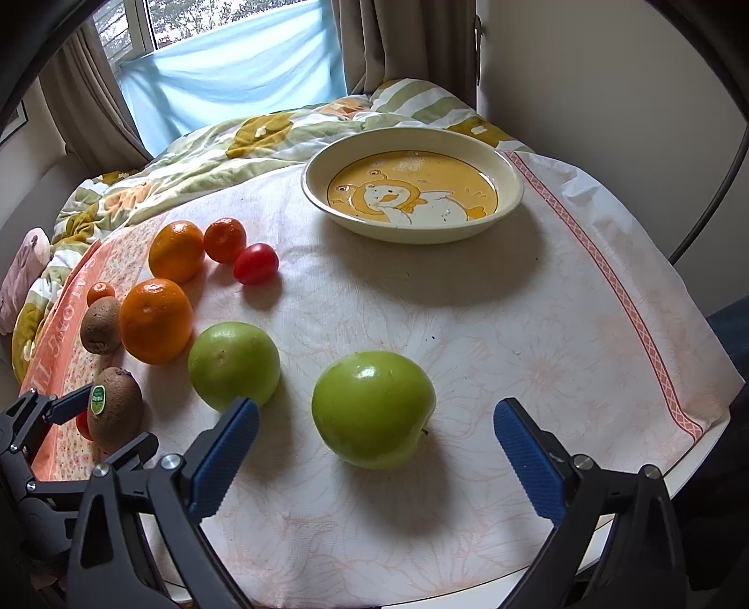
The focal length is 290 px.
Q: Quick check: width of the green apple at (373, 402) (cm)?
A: about 4.9 centimeters
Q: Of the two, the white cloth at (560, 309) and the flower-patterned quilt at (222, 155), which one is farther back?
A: the flower-patterned quilt
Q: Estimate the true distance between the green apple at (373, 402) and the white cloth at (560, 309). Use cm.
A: about 15.5 centimeters
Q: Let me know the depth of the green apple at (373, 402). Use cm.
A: about 10.5 centimeters
